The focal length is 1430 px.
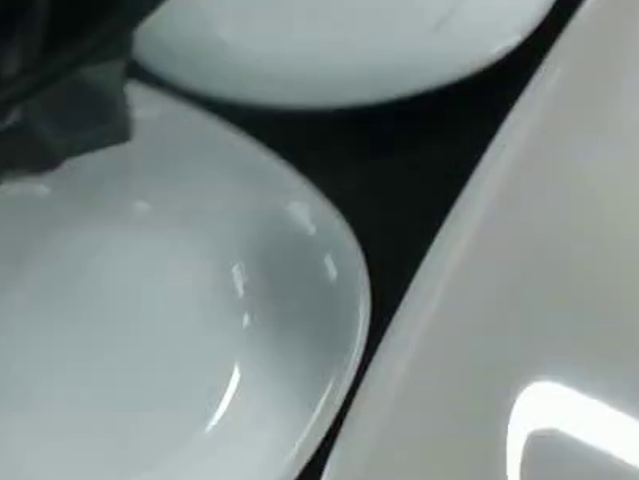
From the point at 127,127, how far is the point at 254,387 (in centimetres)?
7.6

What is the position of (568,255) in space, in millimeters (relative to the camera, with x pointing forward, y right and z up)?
(378, 62, -4)

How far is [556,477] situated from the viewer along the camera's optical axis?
0.361m

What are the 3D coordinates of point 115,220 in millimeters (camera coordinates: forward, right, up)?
(383, -54, 6)

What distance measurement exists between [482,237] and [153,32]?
0.102 meters

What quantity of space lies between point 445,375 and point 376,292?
0.029 m

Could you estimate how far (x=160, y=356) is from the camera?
37.3cm

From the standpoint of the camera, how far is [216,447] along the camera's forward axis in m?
0.358

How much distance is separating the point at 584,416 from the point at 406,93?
0.299 feet

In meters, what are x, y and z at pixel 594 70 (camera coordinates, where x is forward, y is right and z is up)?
(0.385, 0.069, 0.043)

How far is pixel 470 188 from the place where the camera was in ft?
1.231

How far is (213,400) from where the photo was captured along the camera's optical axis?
366 millimetres

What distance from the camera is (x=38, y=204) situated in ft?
1.257

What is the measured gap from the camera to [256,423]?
1.173 feet

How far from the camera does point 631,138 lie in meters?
0.386

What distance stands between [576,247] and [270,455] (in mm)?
95

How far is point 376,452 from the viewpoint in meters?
0.354

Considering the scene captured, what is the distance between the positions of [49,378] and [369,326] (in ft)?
0.278
